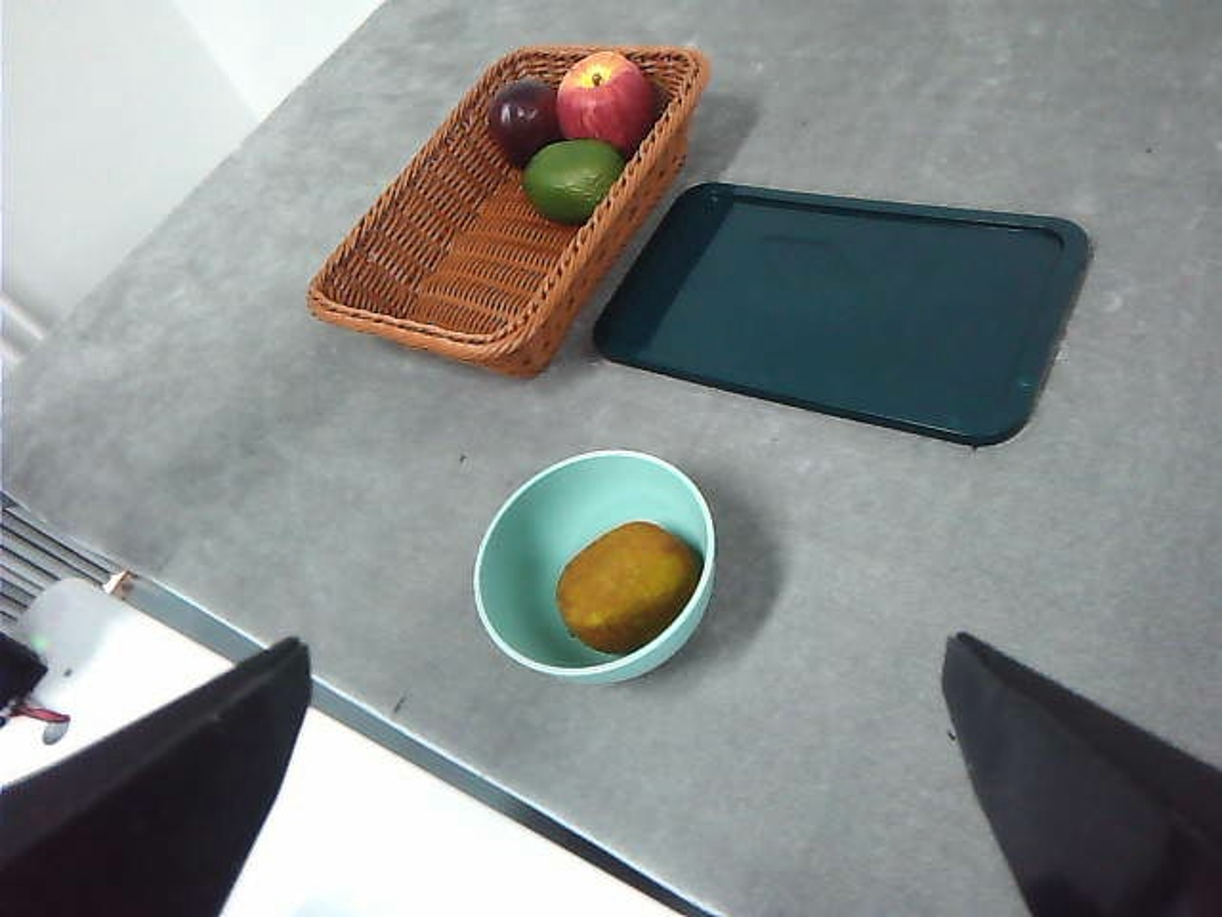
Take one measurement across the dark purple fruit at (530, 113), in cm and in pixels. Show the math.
Physical size ~ 5.6 cm
Edge pixels: (495, 140), (557, 94)
Size in the image = sqrt((557 - 495)**2 + (140 - 94)**2) = 77 px
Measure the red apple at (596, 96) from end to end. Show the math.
Physical size ~ 6.9 cm
Edge pixels: (559, 85), (653, 113)
Size in the image = sqrt((653 - 559)**2 + (113 - 85)**2) = 98 px
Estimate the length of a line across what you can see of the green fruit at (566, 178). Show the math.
Physical size ~ 6.1 cm
Edge pixels: (541, 213), (595, 139)
Size in the image = sqrt((595 - 541)**2 + (213 - 139)**2) = 92 px
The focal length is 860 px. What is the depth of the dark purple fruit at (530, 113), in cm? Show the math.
Depth = focal length * physical size / size in the image = 860 * 5.6 / 77 = 62.5 cm
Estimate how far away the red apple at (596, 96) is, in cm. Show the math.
Depth = focal length * physical size / size in the image = 860 * 6.9 / 98 = 60.6 cm
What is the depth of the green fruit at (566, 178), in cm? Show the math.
Depth = focal length * physical size / size in the image = 860 * 6.1 / 92 = 57.0 cm
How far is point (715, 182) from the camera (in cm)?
61.2
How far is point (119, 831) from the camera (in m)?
0.084
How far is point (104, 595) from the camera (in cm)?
56.9
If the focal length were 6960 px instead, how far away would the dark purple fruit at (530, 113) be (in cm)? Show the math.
Depth = focal length * physical size / size in the image = 6960 * 5.6 / 77 = 506.2 cm
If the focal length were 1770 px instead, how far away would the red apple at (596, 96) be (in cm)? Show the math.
Depth = focal length * physical size / size in the image = 1770 * 6.9 / 98 = 124.6 cm
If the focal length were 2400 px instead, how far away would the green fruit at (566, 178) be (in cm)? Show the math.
Depth = focal length * physical size / size in the image = 2400 * 6.1 / 92 = 159.1 cm
